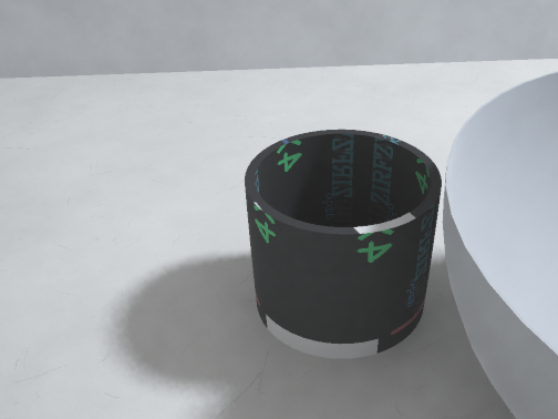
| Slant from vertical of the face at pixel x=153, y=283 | 90 degrees |
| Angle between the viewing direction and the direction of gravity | 55 degrees |
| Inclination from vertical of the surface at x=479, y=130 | 3 degrees |
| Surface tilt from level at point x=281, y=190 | 90 degrees |
